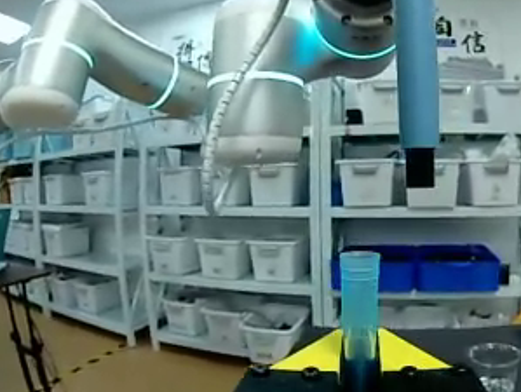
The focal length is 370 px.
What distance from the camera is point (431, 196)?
1596 mm

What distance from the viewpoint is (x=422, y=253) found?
6.565 feet

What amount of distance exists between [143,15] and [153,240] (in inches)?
82.64

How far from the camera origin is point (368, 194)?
173.9 cm

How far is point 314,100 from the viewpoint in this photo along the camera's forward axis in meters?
1.89

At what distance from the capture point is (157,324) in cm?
241.8

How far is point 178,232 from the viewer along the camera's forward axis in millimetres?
2755

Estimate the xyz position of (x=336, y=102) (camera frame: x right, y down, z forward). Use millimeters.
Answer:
(433, -553, 2073)

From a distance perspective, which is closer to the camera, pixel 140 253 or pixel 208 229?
pixel 208 229

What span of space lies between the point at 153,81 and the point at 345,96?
1881 mm

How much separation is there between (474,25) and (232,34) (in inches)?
95.00

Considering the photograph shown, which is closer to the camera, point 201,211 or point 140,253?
point 201,211

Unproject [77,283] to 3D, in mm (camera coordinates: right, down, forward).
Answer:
(-1556, 681, 2721)

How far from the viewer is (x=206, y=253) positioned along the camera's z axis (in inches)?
84.40

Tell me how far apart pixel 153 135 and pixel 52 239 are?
1381 mm

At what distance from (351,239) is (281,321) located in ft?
2.33

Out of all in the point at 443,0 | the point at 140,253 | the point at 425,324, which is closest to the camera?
the point at 425,324

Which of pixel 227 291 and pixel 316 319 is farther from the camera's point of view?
pixel 227 291

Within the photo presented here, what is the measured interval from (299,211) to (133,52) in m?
1.47

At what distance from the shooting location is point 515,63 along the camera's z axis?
1.90 metres

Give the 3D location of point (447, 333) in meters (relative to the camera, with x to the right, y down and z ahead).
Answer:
(0.340, 0.267, 0.598)

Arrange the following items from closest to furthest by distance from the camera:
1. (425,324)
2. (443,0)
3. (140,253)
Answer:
1. (425,324)
2. (443,0)
3. (140,253)

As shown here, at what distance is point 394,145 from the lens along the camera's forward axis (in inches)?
82.94
